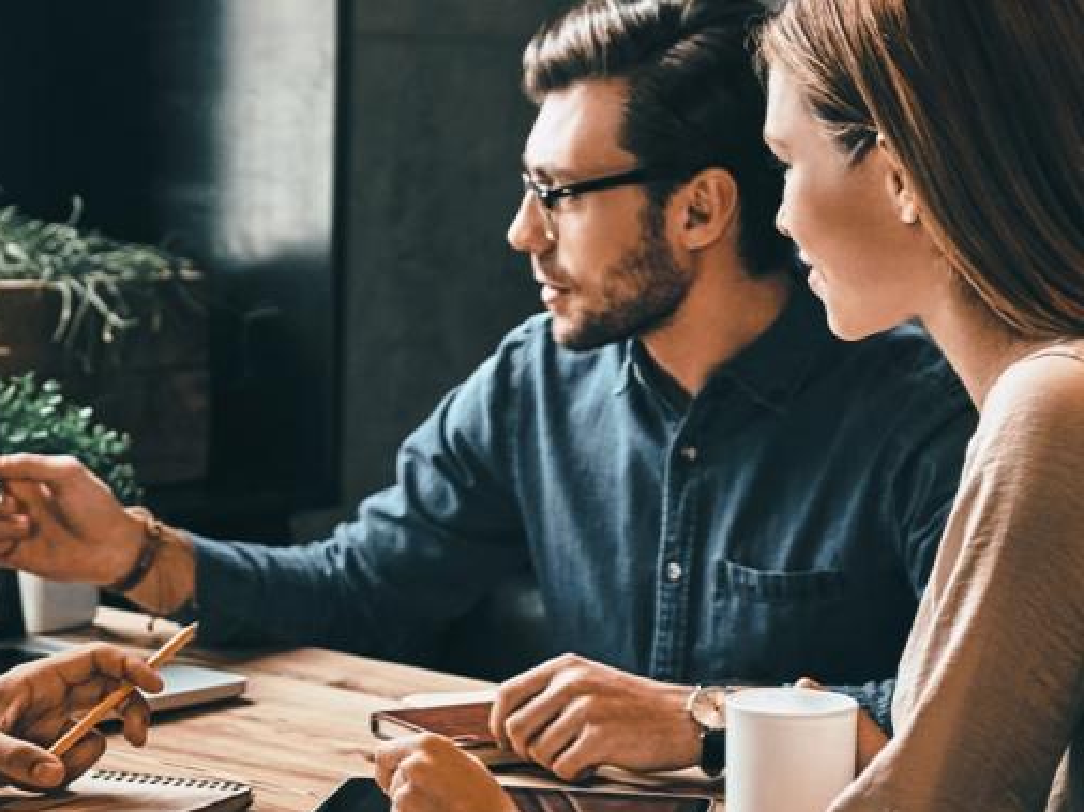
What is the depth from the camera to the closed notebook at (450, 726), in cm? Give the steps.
Opposite edges: (369, 717), (521, 760)
True size across the line of sight ≈ 10.8 cm
Apparent size = sqrt((521 - 369)^2 + (760 - 717)^2) = 158 px
Focal length ≈ 3320 px
Depth = focal length * true size / apparent size = 3320 * 10.8 / 158 = 226.9 cm
